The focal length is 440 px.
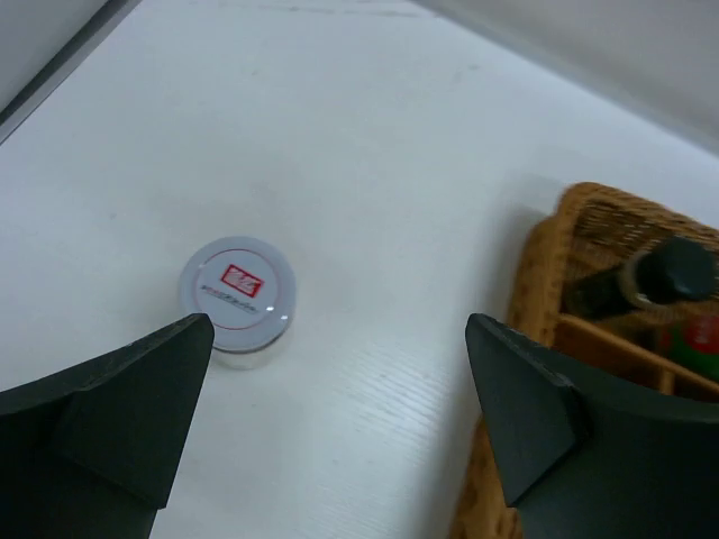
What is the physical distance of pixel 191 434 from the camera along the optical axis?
0.951 ft

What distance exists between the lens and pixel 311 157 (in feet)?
1.23

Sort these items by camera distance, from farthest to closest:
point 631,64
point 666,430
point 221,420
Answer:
point 631,64
point 221,420
point 666,430

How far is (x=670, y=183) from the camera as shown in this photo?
44.2 cm

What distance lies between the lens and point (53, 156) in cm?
33.6

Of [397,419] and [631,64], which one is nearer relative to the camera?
[397,419]

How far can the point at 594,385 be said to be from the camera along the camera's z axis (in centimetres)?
8.2

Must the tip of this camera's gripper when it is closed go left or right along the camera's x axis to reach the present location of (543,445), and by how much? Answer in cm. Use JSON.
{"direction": "right", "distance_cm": 4.5}

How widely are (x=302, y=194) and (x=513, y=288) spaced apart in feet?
0.63

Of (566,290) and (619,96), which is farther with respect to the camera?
(619,96)

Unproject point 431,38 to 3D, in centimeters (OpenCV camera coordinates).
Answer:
(8.3, -24.4, 44.8)

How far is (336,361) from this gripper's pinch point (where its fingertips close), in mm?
179

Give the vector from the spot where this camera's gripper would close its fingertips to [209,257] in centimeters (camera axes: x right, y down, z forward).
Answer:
(-7.1, -2.6, 8.4)

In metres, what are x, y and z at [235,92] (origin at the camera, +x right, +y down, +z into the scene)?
(-0.102, -0.161, 0.383)

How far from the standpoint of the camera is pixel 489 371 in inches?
4.95

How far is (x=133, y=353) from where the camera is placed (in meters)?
0.11

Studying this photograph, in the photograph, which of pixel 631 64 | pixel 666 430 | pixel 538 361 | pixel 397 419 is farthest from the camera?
pixel 631 64

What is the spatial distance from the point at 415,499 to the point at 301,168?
0.27 m

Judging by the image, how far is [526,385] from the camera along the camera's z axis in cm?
9.9

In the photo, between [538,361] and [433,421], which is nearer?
[538,361]

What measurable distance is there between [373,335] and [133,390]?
0.804 ft

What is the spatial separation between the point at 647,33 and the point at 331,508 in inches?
20.30

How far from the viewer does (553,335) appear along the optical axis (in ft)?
0.97

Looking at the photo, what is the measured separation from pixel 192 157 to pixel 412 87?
218 millimetres

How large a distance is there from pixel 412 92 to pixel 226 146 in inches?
7.29

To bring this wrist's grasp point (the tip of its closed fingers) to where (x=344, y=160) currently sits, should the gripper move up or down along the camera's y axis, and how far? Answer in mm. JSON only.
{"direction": "up", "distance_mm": 117}

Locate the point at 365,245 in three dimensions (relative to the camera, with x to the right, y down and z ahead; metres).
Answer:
(0.012, -0.025, 0.357)
